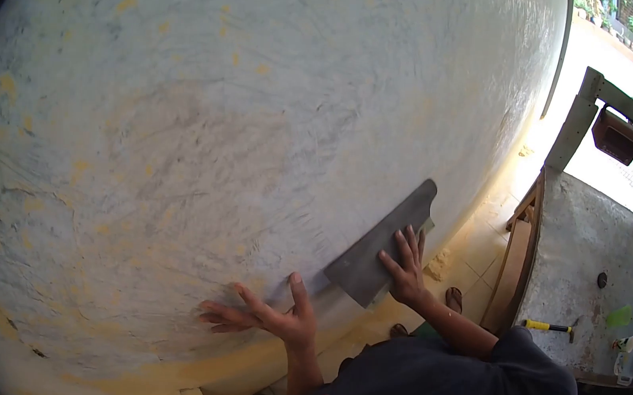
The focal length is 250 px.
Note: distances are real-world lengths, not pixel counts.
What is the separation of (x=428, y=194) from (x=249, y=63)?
36.0 cm

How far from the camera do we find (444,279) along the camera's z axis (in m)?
1.29

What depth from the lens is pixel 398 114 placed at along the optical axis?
22.5 cm

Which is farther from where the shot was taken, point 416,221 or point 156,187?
point 416,221

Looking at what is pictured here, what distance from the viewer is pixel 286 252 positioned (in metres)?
0.27

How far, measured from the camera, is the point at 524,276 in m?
0.63

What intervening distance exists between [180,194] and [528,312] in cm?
98.8

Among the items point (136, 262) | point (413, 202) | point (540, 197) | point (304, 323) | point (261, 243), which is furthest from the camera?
point (540, 197)

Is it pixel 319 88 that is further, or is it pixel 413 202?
pixel 413 202

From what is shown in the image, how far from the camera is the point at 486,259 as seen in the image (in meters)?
1.23

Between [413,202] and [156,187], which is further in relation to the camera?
[413,202]

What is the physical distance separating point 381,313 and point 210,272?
124.8 cm

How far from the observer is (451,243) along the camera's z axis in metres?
1.37

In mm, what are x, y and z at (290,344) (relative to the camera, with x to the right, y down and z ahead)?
(-41, 223, 321)

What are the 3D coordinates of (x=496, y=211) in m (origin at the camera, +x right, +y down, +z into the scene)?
(1.216, 0.088, 1.329)

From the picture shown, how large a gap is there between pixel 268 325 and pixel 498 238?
1.59 metres

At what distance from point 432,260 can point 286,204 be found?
1.41 m

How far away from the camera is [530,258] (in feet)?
2.08

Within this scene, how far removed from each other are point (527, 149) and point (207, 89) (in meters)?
2.26

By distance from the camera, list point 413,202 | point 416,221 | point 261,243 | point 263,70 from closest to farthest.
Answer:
point 263,70 < point 261,243 < point 413,202 < point 416,221

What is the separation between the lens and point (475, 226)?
4.435 ft

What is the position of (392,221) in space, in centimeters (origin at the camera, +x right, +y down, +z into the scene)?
(11.9, 3.8, 37.0)

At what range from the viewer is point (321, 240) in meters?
0.30
